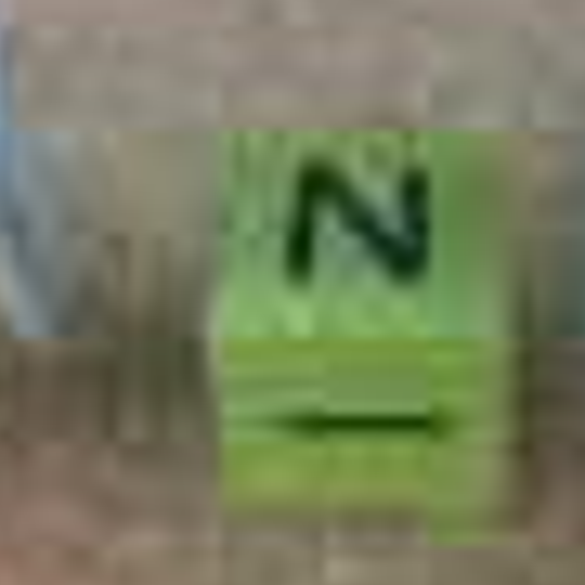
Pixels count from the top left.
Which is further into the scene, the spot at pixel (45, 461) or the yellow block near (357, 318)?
the spot at pixel (45, 461)
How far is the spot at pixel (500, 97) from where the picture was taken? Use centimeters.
23.1 cm
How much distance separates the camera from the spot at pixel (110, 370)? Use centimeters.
19.7 cm
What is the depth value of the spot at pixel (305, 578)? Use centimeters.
17.1 cm
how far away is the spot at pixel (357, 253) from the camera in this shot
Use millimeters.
165 mm
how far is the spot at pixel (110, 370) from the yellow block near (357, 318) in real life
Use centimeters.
5.0 cm
